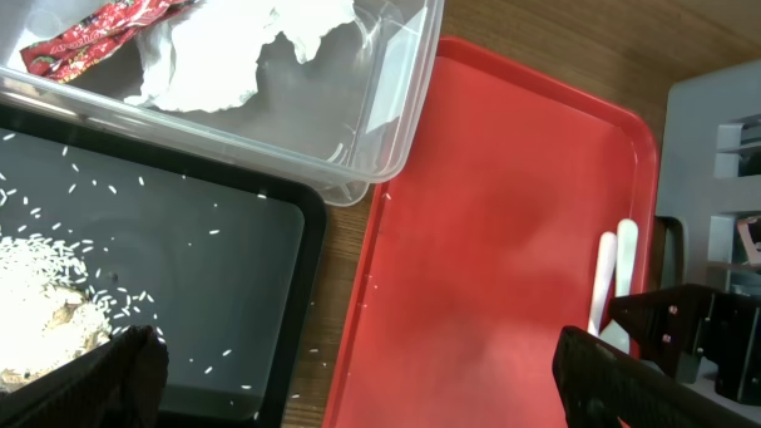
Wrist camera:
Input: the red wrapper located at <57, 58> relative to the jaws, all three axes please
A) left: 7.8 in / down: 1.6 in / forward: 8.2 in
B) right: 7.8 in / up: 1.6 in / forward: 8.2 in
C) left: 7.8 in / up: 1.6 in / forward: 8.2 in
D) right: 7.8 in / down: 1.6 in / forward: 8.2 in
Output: C
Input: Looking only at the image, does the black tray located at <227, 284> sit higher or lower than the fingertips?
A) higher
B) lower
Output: A
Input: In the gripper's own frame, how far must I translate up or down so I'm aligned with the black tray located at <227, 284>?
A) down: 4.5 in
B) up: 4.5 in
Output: A
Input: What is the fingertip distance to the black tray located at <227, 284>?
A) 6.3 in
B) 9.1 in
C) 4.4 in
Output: B
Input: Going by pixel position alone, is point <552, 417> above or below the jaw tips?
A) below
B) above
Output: A
